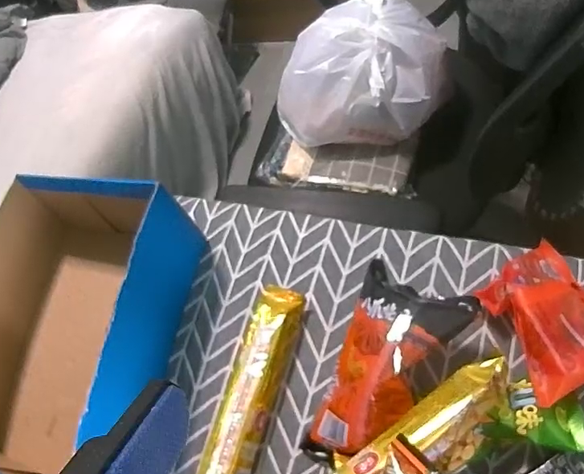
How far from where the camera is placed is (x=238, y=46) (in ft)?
5.709

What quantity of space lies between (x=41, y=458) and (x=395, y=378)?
15.76 inches

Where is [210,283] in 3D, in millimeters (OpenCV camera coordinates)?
(-84, 46, 501)

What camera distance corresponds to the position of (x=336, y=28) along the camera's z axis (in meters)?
0.711

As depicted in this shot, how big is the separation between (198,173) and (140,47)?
0.391 meters

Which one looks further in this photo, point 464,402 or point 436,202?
point 436,202

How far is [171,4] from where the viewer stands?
1567mm

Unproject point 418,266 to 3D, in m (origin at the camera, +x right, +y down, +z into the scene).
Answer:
(0.117, 0.027, 0.449)

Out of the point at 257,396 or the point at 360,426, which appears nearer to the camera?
the point at 360,426

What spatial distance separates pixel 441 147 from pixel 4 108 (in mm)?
1232

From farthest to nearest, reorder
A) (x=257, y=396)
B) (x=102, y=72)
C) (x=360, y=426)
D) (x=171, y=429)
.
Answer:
(x=102, y=72)
(x=257, y=396)
(x=360, y=426)
(x=171, y=429)

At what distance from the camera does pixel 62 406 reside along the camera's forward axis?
479mm

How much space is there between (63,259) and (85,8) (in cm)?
165.1

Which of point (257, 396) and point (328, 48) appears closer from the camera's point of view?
point (257, 396)

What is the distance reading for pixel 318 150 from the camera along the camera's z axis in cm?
77.3

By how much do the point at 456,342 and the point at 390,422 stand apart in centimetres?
10.9

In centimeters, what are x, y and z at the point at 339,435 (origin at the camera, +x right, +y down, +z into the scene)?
(3.2, 15.0, 35.4)

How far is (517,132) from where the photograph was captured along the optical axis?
0.473 metres

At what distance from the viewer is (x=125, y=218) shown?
51.7 cm

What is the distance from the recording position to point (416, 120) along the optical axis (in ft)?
2.361

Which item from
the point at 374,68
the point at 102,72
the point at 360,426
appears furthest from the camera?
the point at 102,72

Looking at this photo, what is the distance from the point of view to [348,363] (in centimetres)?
37.3

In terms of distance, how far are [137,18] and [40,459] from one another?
1.189m
